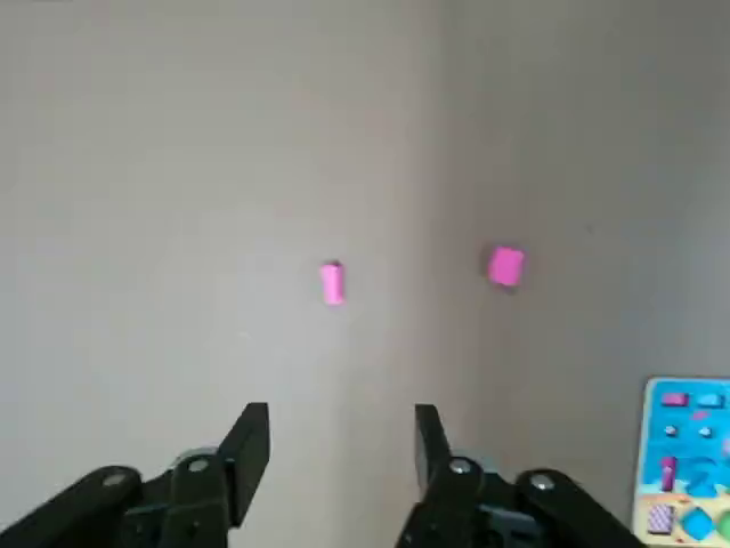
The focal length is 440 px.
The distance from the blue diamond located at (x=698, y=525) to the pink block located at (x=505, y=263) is 13.2 in.
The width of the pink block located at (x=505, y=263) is 1.2 in.
